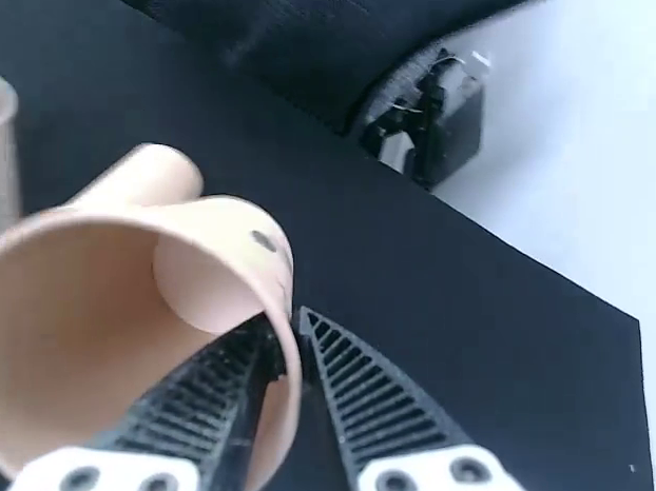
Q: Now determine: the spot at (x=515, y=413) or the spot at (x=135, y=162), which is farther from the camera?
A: the spot at (x=515, y=413)
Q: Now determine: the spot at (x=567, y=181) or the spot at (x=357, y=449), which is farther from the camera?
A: the spot at (x=567, y=181)
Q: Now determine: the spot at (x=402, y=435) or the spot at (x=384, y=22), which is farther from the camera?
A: the spot at (x=384, y=22)
